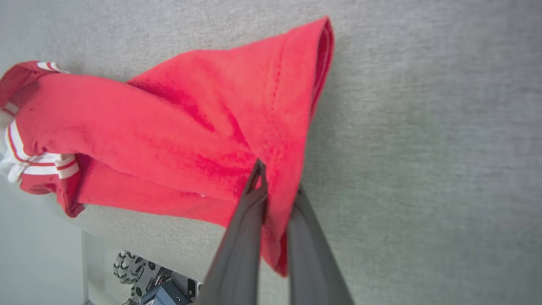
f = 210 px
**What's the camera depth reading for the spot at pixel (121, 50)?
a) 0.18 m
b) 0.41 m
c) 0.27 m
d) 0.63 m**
a) 0.18 m

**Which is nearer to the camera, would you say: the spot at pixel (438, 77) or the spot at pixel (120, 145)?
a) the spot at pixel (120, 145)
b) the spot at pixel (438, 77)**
b) the spot at pixel (438, 77)

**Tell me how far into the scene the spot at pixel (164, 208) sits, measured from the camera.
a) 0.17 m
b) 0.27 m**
a) 0.17 m

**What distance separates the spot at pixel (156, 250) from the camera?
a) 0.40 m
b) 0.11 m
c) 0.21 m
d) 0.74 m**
c) 0.21 m

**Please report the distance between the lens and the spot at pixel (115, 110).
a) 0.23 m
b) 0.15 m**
b) 0.15 m

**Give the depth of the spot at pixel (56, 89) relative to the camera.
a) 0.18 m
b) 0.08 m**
a) 0.18 m

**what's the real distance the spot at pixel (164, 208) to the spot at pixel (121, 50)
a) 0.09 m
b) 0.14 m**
b) 0.14 m

